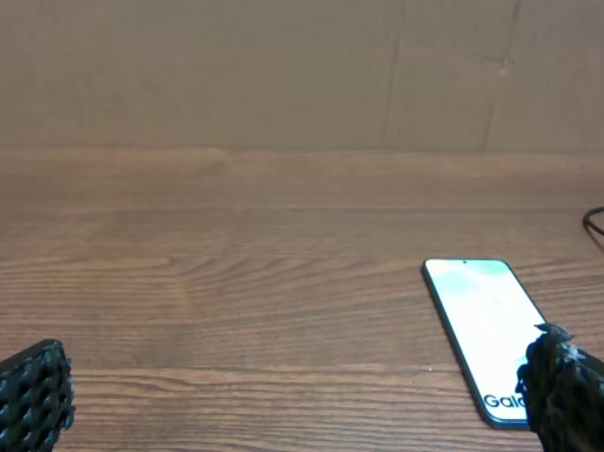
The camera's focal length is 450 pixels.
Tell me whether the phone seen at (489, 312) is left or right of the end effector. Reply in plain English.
The lateral correction needed for the phone seen at (489, 312) is to the right.
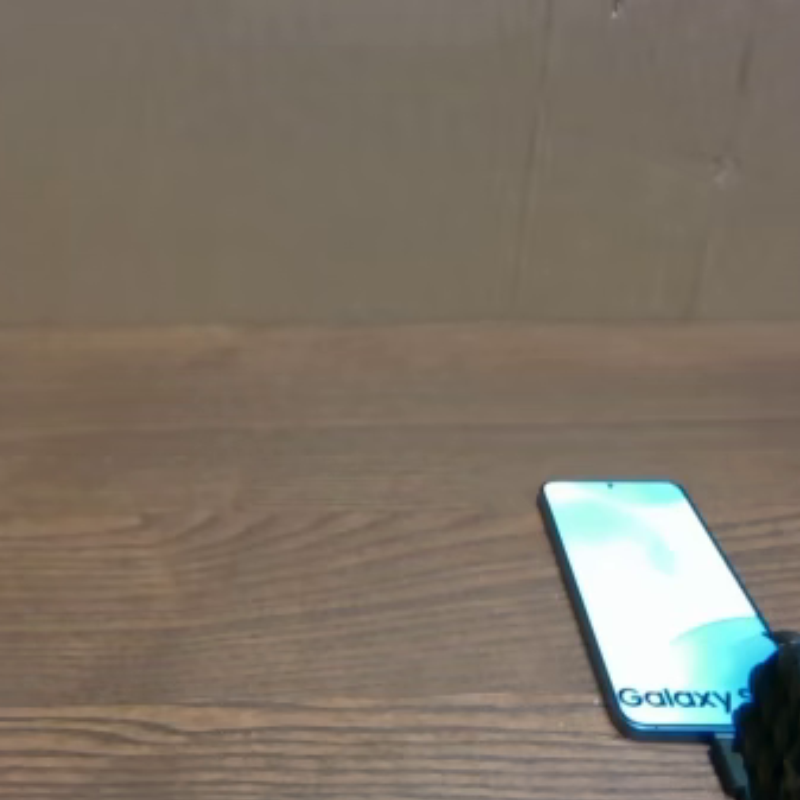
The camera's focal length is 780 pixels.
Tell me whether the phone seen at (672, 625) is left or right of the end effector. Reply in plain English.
The lateral correction needed for the phone seen at (672, 625) is to the right.
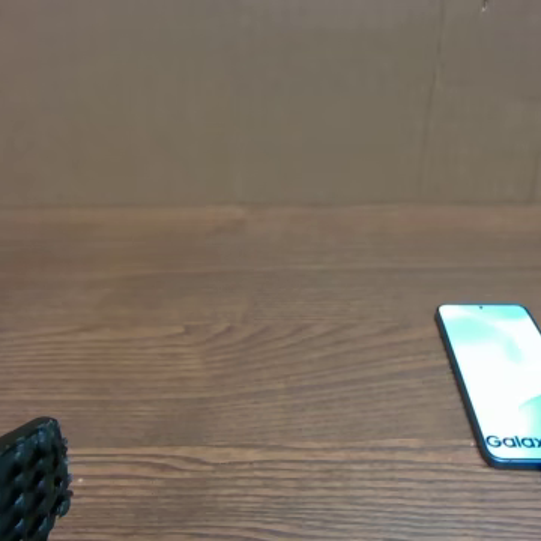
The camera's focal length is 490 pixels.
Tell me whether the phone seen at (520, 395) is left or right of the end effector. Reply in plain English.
The lateral correction needed for the phone seen at (520, 395) is to the right.
